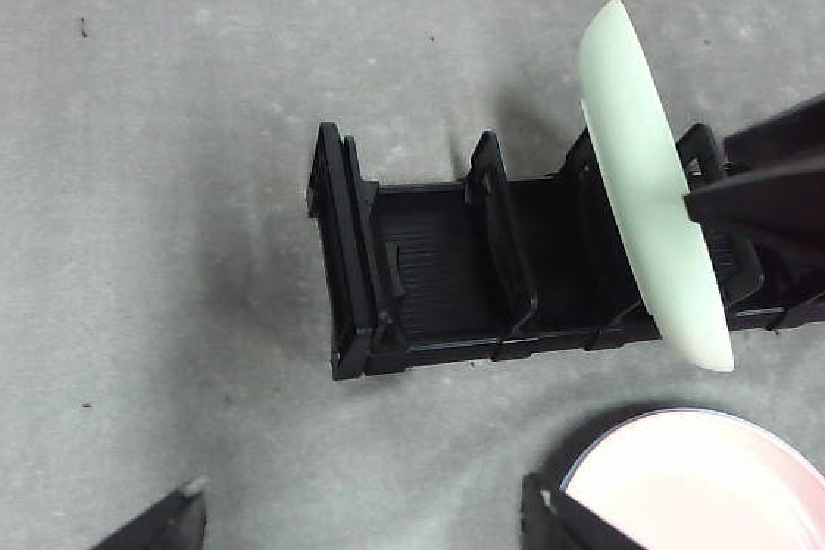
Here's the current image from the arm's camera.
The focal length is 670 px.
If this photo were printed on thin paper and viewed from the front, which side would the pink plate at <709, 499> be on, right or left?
Right
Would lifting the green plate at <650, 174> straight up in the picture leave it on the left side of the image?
No
